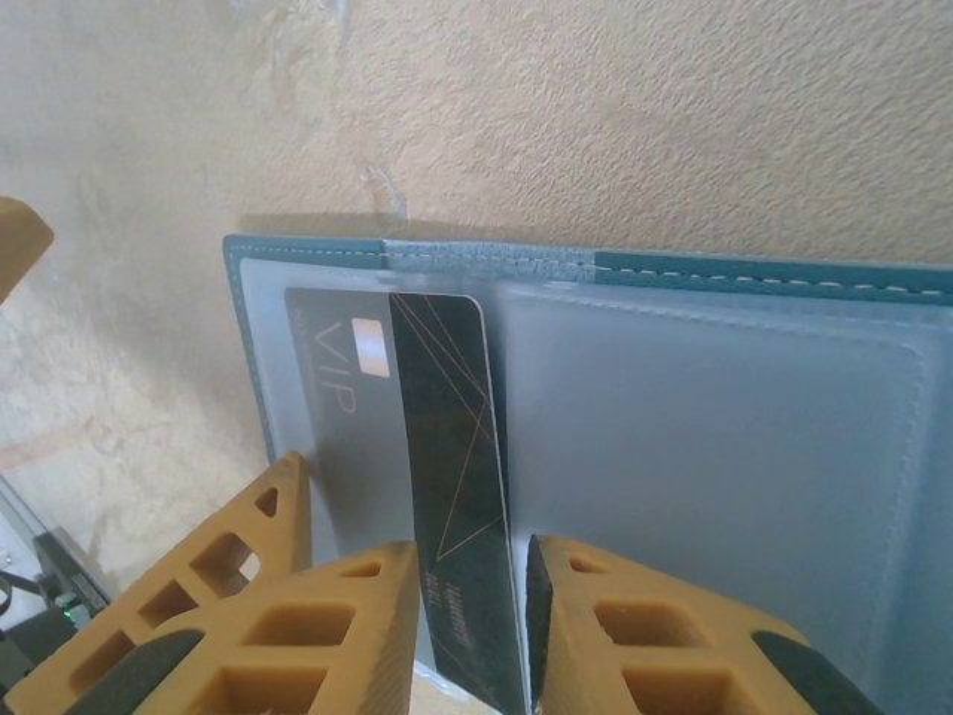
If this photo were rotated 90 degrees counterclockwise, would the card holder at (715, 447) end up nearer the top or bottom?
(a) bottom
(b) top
(b) top
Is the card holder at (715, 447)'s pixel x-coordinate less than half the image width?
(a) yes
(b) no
(b) no
